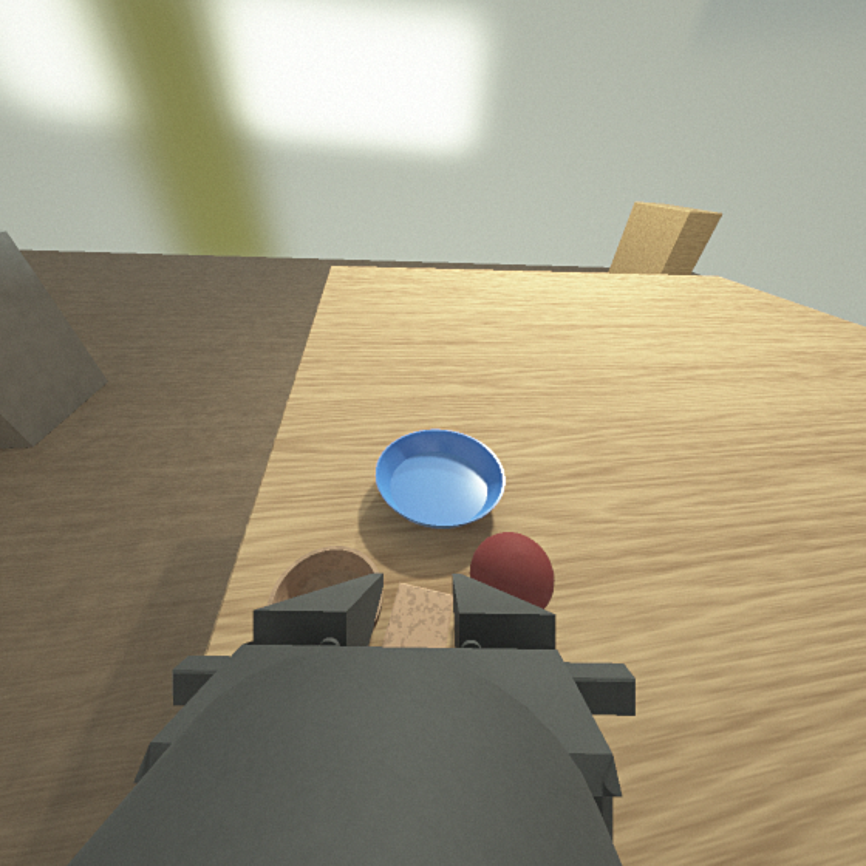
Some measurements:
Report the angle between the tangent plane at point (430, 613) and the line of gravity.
90°
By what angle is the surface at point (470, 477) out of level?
1°
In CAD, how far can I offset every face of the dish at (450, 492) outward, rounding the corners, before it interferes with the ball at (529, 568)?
16 mm
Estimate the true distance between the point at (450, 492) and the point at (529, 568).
87 mm
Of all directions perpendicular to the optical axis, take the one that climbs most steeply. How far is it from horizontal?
50°
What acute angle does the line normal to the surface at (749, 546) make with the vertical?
0°
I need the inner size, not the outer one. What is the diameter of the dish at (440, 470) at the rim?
87 mm
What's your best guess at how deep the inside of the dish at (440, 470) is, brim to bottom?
15 mm
